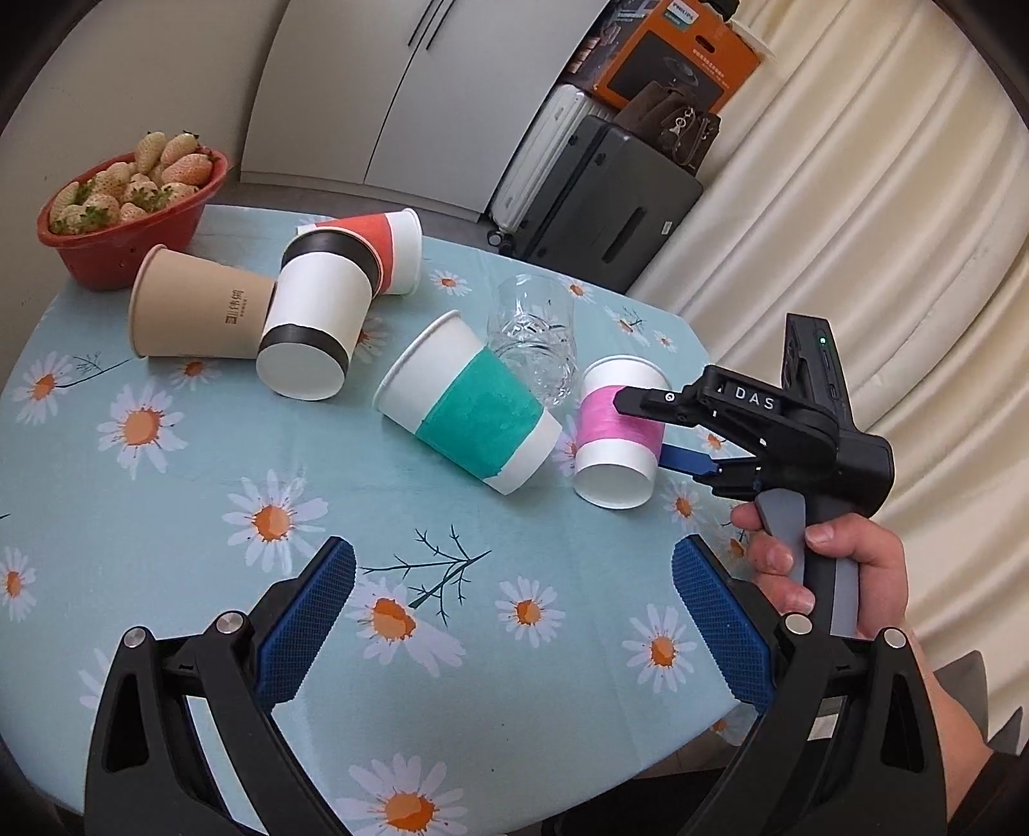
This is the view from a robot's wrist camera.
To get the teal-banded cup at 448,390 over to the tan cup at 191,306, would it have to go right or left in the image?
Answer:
left
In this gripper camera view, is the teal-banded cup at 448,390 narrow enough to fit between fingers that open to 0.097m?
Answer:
yes
